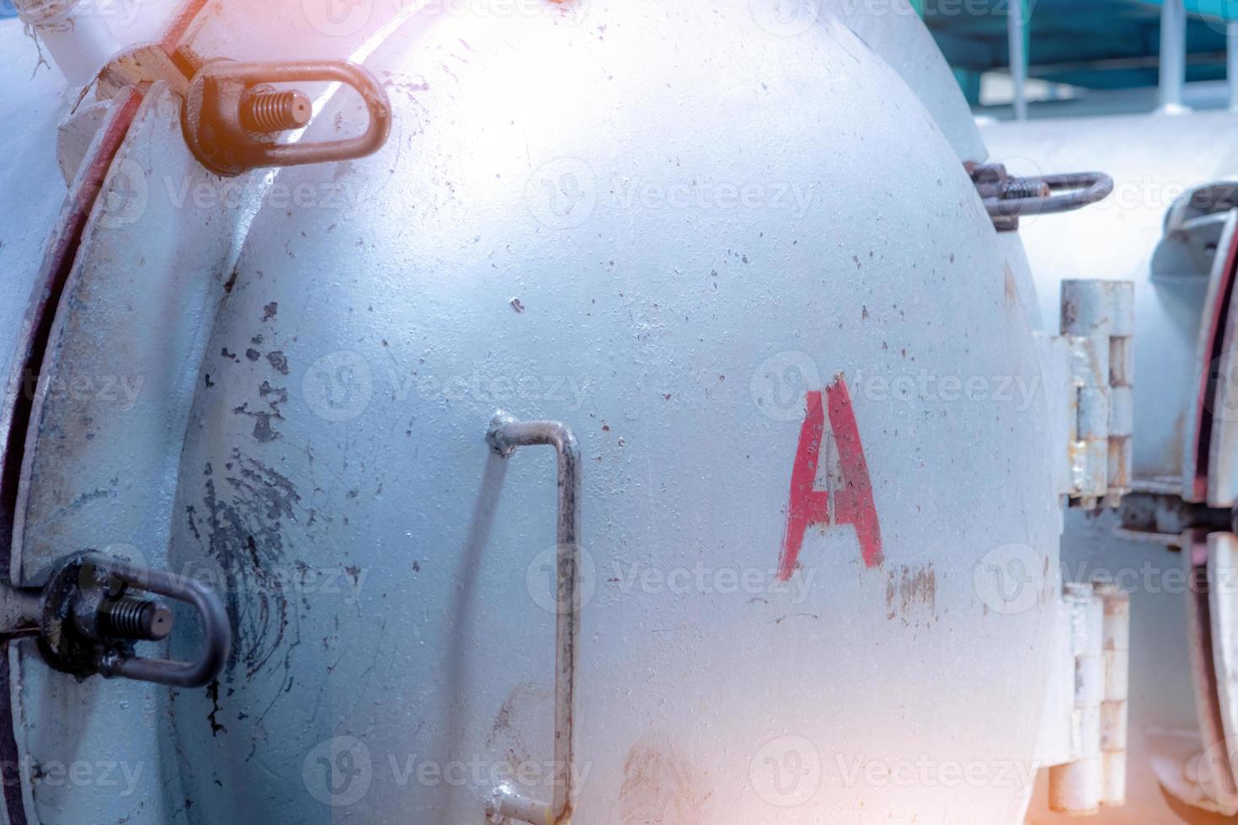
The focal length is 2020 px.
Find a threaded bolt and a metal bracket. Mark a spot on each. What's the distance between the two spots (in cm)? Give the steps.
Threaded bolt: at (135, 619), depth ~ 112.0 cm
Metal bracket: at (252, 118), depth ~ 116.3 cm
Gap across the image ~ 28.9 cm
Depth gap = 116.3 - 112.0 = 4.3 cm
Distance = sqrt(gap across the image**2 + depth gap**2) = sqrt(28.9**2 + 4.3**2) = 29.2 cm
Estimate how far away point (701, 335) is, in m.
1.335
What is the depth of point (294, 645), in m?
1.201
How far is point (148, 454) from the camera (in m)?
1.187
